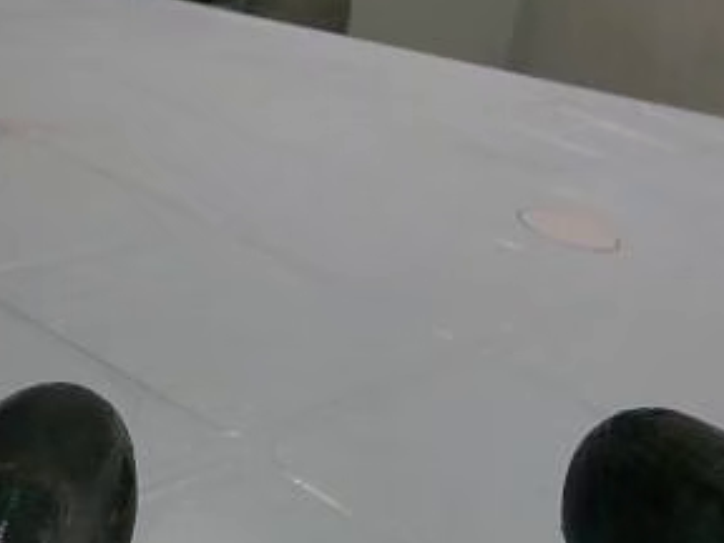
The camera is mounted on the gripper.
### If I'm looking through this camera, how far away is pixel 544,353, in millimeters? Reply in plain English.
In this image, the depth of pixel 544,353 is roughly 382 millimeters.

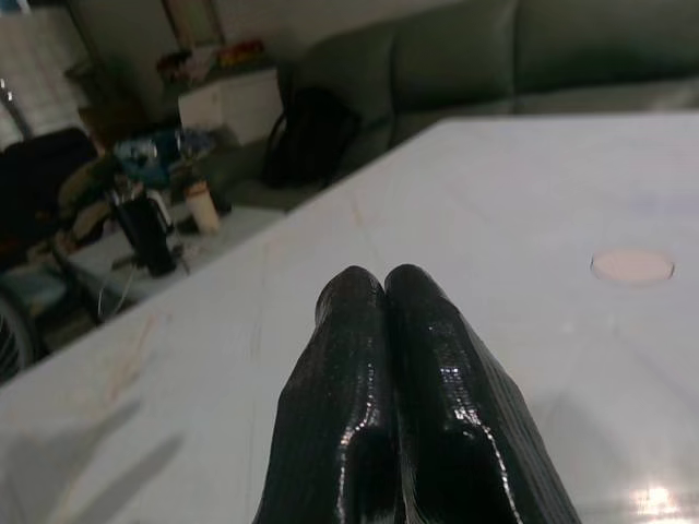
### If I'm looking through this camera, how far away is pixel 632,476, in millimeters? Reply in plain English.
In this image, the depth of pixel 632,476 is roughly 183 millimeters.

